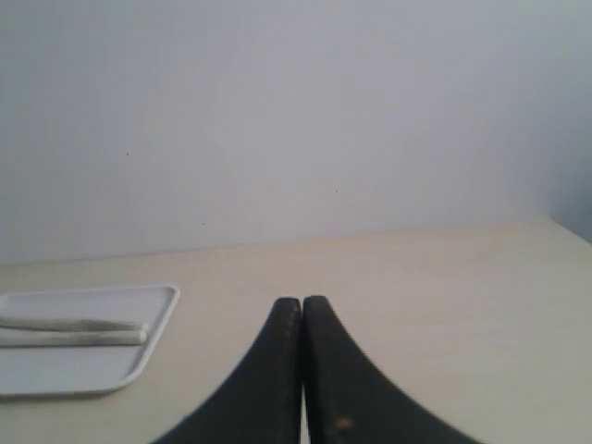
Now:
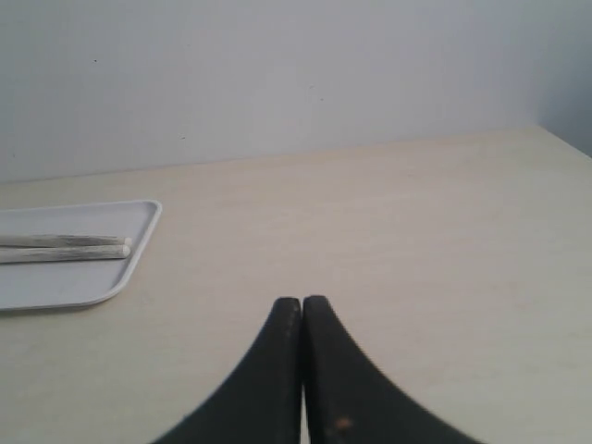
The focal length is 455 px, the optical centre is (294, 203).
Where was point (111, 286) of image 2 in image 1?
[127, 373]
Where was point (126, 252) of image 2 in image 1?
[142, 337]
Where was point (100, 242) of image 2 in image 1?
[118, 328]
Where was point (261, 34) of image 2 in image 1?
[281, 133]
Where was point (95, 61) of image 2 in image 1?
[128, 154]
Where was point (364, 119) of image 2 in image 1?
[377, 210]
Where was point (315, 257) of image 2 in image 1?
hidden
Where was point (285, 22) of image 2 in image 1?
[303, 123]
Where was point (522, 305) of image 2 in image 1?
[539, 406]
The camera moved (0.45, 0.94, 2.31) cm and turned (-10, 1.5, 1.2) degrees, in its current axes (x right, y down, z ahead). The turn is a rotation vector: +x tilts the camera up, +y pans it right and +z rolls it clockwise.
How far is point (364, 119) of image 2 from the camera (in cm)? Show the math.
Same point in image 1: (377, 210)
Lens distortion: small
Corrected for the turn = (377, 210) rotated by (10, -1.5, -1.2) degrees = (365, 128)
Disparity in y = 128 - 119 = 9 px, too small to triangulate
Depth ≈ 67.5 cm
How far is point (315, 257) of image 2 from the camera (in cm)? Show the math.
Same point in image 1: hidden, so can't triangulate
Depth ≈ 46.2 cm
